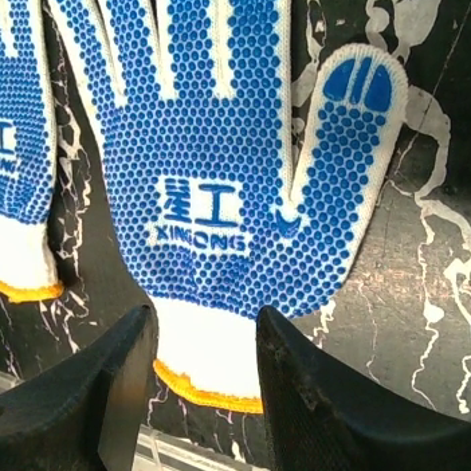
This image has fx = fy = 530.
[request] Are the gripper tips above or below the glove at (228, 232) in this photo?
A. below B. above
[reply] A
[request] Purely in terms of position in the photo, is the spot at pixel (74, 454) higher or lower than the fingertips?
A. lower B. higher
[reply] A
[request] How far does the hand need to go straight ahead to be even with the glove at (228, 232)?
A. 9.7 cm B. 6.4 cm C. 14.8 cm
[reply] B
